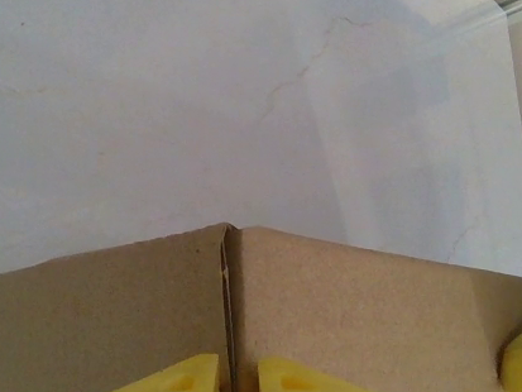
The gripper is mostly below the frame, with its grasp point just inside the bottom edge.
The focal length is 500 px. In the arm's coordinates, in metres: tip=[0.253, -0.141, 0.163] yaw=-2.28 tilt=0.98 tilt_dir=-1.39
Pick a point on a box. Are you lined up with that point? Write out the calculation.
Box: at (72, 328)
Where the gripper would land, going straight down: (126, 370)
Offset right in the image ≈ -0.003 m
Offset up in the image ≈ 0.010 m
Image right, in the arm's axes = (cos(yaw), sin(yaw)) = (cos(-2.28), sin(-2.28)) = (-0.651, -0.759)
Image up, in the arm's axes = (-sin(yaw), cos(yaw)) = (0.759, -0.651)
Move = offset right × image right + offset up × image up = -0.003 × (-0.651, -0.759) + 0.010 × (0.759, -0.651) = (0.010, -0.004) m
Target = tip + move = (0.253, -0.141) + (0.010, -0.004) = (0.263, -0.145) m
Distance to move = √(0.010² + (-0.004)²) = 0.011 m
Lined up (within 0.02 m)? 0.011 < 0.02, so yes
